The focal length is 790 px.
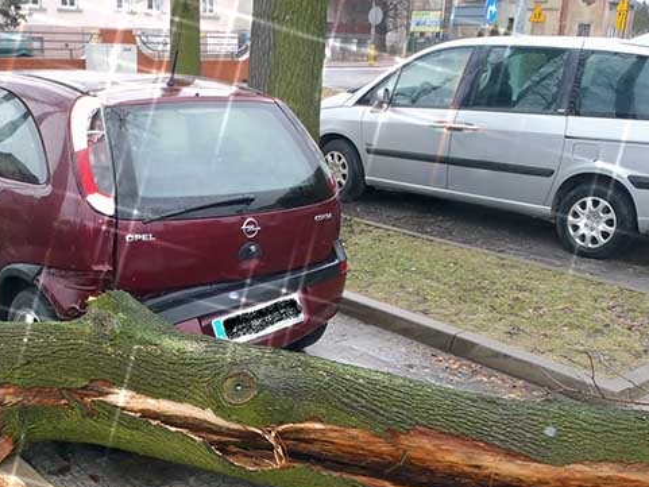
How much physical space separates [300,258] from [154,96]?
1.08 meters

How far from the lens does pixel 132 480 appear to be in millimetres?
3275

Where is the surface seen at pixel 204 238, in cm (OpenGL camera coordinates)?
(-54, 2, -354)

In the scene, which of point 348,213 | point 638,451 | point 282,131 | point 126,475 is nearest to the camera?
point 638,451

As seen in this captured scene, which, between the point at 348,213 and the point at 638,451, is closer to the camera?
the point at 638,451

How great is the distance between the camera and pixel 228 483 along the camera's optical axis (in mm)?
3330

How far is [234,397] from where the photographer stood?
9.51ft

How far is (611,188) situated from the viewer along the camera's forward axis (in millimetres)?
6813

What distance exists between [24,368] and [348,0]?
63534 millimetres

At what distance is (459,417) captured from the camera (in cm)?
288

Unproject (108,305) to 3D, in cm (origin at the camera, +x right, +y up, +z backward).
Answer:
(-87, -25, -314)

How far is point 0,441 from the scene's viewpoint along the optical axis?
10.1ft

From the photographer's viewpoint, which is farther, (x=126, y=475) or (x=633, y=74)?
(x=633, y=74)

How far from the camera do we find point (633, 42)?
723 centimetres

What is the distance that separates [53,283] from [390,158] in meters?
5.03

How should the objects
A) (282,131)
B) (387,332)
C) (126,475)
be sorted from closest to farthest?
(126,475), (282,131), (387,332)

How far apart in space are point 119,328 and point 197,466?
615 mm

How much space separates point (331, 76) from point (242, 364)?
29776 millimetres

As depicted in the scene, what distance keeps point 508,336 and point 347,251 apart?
1949 millimetres

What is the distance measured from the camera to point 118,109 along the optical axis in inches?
139

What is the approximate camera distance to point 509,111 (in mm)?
7302

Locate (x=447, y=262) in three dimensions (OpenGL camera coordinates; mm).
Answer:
(982, -152, -6508)

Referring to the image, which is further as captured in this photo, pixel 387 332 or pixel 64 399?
pixel 387 332
